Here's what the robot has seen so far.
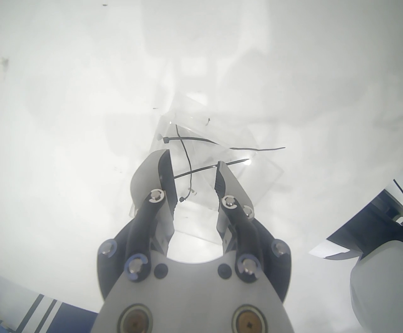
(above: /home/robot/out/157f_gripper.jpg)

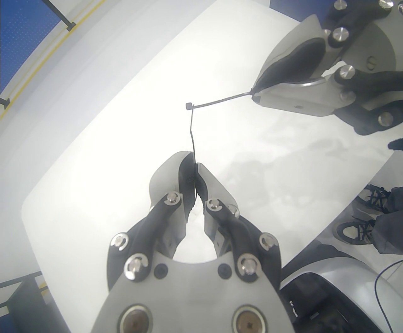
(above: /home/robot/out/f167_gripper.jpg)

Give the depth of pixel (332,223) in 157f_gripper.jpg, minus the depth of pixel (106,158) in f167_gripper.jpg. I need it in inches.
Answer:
-9.0 inches
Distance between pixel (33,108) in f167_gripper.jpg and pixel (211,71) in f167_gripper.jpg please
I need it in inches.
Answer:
99.3 inches
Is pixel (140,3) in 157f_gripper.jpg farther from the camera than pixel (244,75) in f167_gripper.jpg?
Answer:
no
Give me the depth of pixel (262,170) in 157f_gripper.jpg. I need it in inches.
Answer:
6.1 inches
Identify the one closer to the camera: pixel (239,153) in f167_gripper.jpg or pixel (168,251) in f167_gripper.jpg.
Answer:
pixel (168,251) in f167_gripper.jpg
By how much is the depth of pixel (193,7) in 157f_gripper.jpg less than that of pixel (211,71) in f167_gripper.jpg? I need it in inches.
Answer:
11.3 inches
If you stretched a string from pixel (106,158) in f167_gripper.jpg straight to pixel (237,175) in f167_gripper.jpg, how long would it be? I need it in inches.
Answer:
13.9 inches
